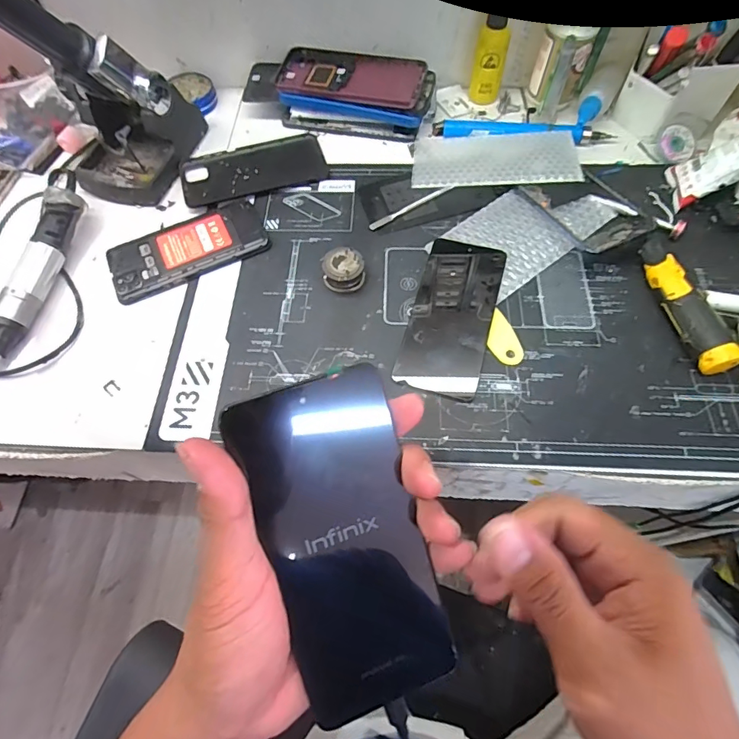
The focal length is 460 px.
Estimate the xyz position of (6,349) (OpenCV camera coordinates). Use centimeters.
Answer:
(-32.8, -1.8, 41.3)

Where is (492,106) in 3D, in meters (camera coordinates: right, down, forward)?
(0.152, -0.323, 0.564)

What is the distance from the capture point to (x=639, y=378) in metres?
0.396

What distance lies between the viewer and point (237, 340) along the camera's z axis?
0.422m

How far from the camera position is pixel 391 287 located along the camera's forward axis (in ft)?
1.460

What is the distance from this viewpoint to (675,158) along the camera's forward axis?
50.5cm

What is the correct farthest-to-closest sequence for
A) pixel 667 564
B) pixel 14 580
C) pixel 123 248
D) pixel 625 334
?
pixel 14 580 > pixel 123 248 > pixel 625 334 > pixel 667 564

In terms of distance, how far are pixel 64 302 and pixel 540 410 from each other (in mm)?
461

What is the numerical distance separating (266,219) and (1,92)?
0.384m

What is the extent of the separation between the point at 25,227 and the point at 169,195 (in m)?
0.148

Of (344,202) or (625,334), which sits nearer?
(625,334)

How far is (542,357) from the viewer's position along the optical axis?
0.406 m

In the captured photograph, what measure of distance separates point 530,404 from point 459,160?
288mm

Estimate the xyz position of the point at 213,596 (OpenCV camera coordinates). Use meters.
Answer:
(-0.060, 0.088, 0.178)

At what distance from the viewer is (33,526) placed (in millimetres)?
1136

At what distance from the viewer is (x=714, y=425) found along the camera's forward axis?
377 mm

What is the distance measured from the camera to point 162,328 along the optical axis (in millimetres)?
431

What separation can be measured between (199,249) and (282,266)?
8.6cm

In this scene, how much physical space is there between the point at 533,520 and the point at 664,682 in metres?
0.070

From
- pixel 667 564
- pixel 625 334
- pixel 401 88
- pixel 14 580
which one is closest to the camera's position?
pixel 667 564

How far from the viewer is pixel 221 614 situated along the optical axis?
177 millimetres

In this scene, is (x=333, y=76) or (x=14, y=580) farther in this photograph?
(x=14, y=580)

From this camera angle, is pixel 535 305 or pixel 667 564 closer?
pixel 667 564
